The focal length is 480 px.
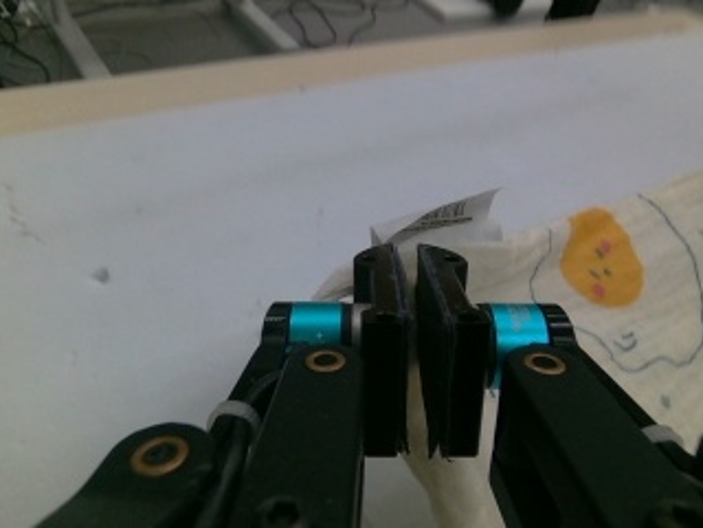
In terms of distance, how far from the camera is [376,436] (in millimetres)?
81

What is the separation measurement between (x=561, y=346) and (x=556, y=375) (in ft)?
0.044

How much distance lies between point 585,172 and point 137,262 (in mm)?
215

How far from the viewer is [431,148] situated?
23.9 cm

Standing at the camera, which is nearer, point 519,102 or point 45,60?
point 519,102

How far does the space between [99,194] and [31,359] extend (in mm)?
74

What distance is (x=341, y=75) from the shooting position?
10.90 inches

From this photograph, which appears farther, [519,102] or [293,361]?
[519,102]

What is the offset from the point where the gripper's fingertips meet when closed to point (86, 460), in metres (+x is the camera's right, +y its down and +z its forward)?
(-0.081, 0.045, 0.012)

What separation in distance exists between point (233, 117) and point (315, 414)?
8.09 inches

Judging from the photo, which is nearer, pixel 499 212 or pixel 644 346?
pixel 644 346

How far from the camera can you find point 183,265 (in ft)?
0.563

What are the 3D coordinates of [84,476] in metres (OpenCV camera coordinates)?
(-0.069, 0.055, 0.122)

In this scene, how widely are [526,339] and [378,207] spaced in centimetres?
13.2

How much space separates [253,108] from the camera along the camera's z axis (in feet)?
0.797

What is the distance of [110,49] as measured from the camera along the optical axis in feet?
4.938

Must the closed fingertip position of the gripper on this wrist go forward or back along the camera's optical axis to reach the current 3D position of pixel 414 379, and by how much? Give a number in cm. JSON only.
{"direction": "back", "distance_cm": 1.8}

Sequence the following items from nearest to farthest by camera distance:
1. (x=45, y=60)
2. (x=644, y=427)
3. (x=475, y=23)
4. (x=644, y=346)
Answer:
(x=644, y=427)
(x=644, y=346)
(x=45, y=60)
(x=475, y=23)

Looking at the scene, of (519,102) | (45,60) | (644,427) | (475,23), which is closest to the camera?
(644,427)

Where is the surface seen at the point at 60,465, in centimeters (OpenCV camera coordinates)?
(-7.5, 5.2, 12.3)

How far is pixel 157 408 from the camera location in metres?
0.136

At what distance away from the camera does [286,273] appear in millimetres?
175

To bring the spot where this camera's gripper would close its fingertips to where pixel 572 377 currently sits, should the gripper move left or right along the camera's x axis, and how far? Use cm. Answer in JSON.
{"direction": "right", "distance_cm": 1.9}

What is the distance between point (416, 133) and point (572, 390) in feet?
0.658

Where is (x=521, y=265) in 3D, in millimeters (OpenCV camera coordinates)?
(66, 0, 184)

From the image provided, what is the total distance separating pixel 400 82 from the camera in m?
0.281

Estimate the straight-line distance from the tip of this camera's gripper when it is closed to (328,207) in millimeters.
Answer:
96
